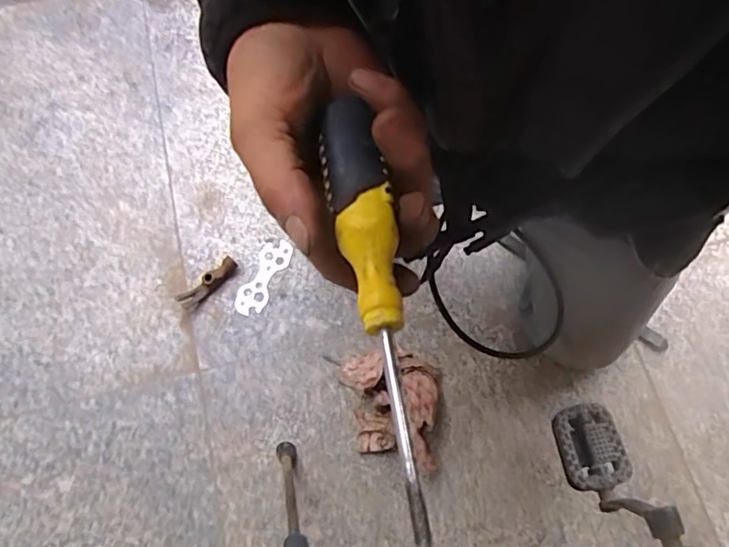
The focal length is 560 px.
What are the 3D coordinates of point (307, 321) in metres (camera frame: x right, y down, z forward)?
(-0.084, 0.072, 0.825)

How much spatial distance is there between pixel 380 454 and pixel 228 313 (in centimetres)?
30.2

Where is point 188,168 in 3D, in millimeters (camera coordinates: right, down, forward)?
(-291, -174, 917)

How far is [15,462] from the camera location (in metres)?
0.753

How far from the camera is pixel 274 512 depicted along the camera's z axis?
0.736 metres

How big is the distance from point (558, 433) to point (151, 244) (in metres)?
0.648

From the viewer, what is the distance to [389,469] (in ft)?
2.466

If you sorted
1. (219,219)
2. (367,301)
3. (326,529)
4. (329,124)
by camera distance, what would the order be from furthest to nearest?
(219,219)
(326,529)
(329,124)
(367,301)

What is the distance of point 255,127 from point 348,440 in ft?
2.021

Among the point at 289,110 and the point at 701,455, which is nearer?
the point at 289,110

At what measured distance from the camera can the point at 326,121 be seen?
240 mm

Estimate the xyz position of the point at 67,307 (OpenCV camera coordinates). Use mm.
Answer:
(-445, 51, 832)

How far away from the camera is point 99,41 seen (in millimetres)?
994

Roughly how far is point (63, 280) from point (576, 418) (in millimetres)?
754

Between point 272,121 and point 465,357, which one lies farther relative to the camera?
point 465,357

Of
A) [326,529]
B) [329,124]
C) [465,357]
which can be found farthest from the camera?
[465,357]

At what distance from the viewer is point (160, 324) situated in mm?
829

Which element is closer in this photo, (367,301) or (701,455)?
(367,301)

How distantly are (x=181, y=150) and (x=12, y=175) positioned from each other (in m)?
0.273

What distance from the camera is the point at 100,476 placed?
29.44 inches

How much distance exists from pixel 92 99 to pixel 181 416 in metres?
0.571

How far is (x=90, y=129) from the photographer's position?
0.942 meters

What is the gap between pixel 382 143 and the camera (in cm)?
22.2
